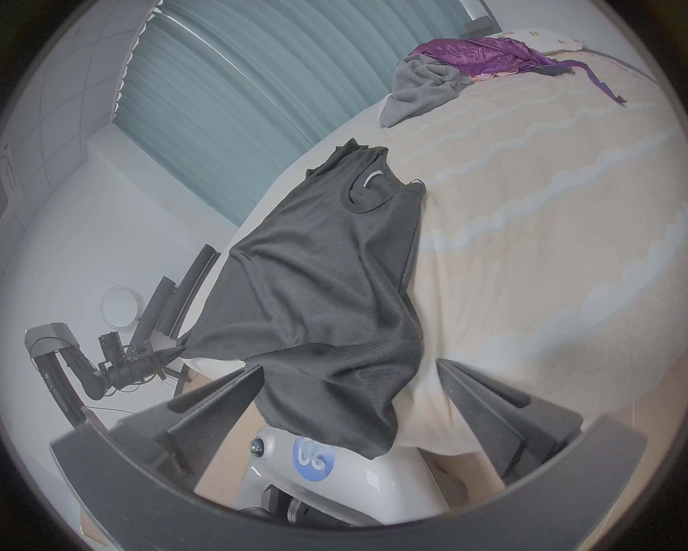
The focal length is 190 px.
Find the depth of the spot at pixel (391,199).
6.3in
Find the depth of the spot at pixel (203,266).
75.8in
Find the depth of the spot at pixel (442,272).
4.2in
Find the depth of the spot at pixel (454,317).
3.5in
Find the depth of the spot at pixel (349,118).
49.4in
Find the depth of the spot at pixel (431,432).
2.9in
